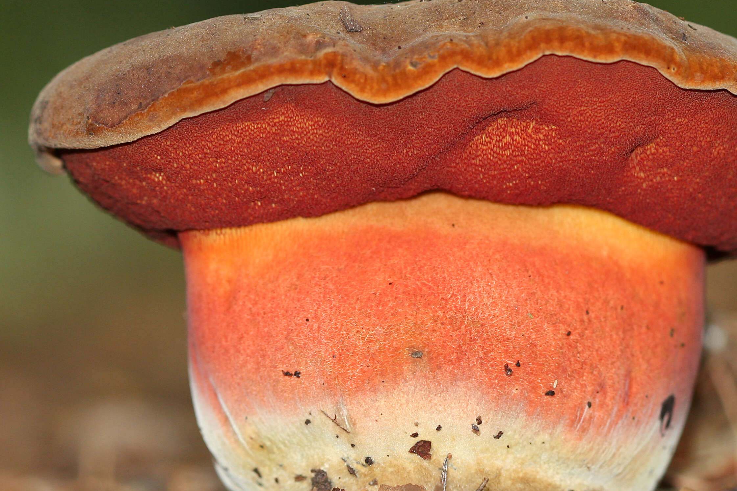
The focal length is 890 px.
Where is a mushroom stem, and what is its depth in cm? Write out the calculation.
Position in the image: (443, 352)
Opposite edges: (192, 352), (697, 352)
Size in pixels = 697 − 192 = 505 px
Physical size ≈ 8.0 cm
Distance = focal length × physical size / size in pixels = 890 × 8.0 / 505 = 14.1 cm
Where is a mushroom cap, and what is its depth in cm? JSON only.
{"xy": [423, 66], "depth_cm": 11.5}
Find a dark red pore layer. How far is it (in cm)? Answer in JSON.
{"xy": [468, 157], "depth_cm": 13.3}
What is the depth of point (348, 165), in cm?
13.2
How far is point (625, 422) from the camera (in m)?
0.147
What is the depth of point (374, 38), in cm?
12.1
